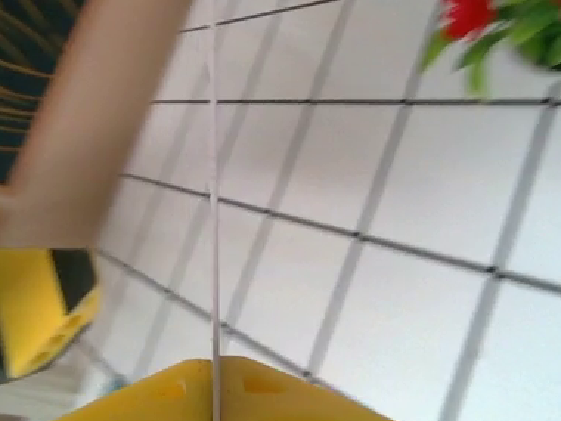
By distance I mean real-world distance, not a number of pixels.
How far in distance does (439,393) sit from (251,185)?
0.807ft

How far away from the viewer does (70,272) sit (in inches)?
9.18

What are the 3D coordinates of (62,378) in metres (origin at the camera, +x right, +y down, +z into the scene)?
(-0.237, 0.184, 0.619)

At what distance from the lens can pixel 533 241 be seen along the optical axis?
323 millimetres

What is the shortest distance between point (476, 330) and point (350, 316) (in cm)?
8.6

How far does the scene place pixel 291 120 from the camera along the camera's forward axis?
1.661ft

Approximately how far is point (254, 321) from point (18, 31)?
488mm

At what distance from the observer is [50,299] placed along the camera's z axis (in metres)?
0.23

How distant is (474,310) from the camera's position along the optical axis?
33.4cm

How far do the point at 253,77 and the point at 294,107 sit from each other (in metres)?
0.09

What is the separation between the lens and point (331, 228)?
430 millimetres

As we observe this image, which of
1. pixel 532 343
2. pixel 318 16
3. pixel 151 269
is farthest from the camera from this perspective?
pixel 151 269

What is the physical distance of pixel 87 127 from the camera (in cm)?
74.9

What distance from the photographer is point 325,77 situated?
1.613 ft

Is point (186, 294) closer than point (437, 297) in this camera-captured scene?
No

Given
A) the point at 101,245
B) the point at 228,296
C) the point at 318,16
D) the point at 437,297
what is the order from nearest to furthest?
the point at 437,297 → the point at 228,296 → the point at 318,16 → the point at 101,245

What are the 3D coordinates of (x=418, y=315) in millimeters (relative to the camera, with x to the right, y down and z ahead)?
(79, 61, 357)

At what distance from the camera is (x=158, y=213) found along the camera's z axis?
24.54 inches

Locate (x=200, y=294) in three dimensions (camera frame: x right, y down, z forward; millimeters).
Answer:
(-72, 74, 518)

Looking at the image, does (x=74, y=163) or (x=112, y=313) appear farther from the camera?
(x=74, y=163)

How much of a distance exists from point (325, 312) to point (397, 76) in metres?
0.18

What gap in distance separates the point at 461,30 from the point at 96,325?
52.2 centimetres

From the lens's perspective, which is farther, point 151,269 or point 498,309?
point 151,269
